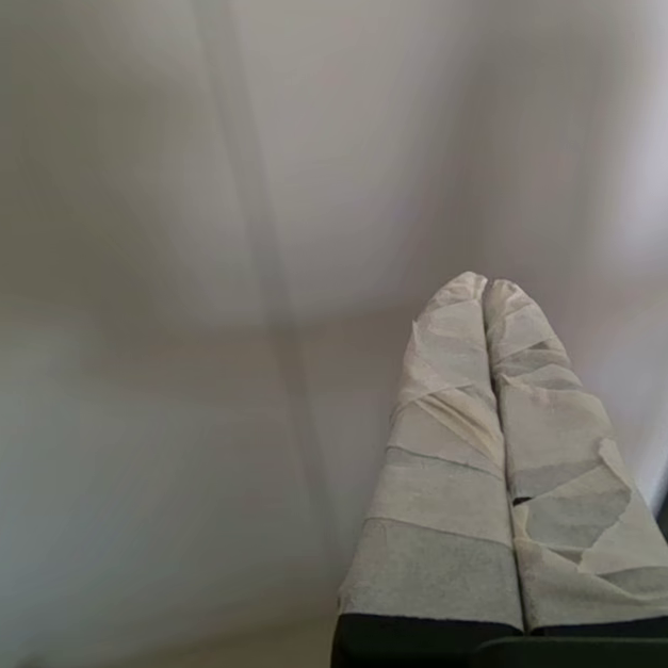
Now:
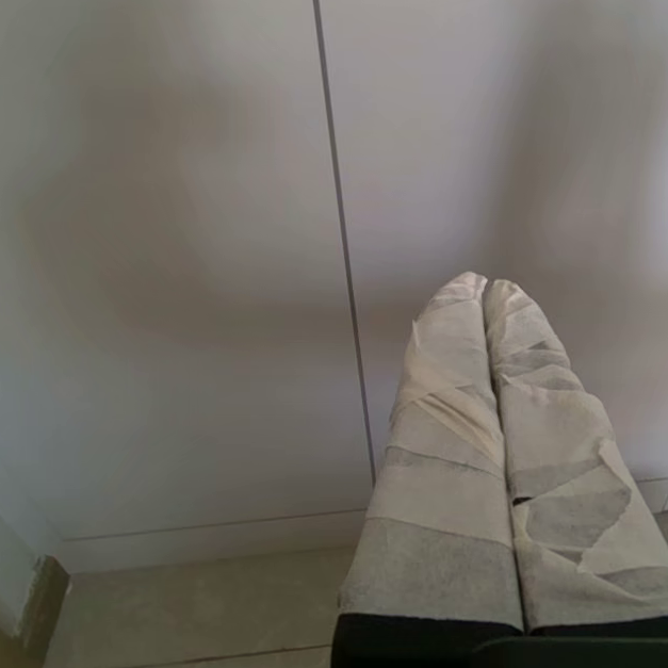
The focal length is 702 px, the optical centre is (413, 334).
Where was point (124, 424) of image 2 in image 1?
[93, 546]
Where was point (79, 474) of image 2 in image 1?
[52, 591]
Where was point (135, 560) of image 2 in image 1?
[110, 655]
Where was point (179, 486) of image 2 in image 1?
[149, 589]
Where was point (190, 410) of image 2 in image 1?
[156, 528]
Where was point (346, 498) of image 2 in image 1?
[309, 580]
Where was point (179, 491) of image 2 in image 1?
[149, 594]
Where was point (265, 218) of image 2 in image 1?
[217, 373]
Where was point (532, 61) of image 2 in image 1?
[448, 234]
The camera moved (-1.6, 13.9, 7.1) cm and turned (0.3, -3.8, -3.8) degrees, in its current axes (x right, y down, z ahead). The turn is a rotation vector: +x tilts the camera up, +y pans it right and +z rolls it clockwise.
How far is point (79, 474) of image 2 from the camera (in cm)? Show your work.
In image 1: (52, 591)
Lens distortion: small
Without the rotation = (52, 591) rotated by (-0.3, 3.8, 3.8) degrees = (93, 565)
Disparity in y = 565 - 474 = 91 px
Pixels from centre = 565 - 334 = 231 px
Depth = (focal length * move down - pixels from centre * move ahead) / disparity = (702 * 13.9 - 231 * 7.1) / 91 = (9757.8 - 1640.1) / 91 = 8117.7 / 91 = 89.2 cm
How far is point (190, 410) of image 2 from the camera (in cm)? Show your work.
In image 1: (156, 528)
Lens distortion: small
Without the rotation = (156, 528) rotated by (-0.3, 3.8, 3.8) degrees = (195, 512)
Disparity in y = 512 - 410 = 102 px
Pixels from centre = 512 - 334 = 178 px
Depth = (focal length * move down - pixels from centre * move ahead) / disparity = (702 * 13.9 - 178 * 7.1) / 102 = (9757.8 - 1263.8) / 102 = 8494 / 102 = 83.3 cm
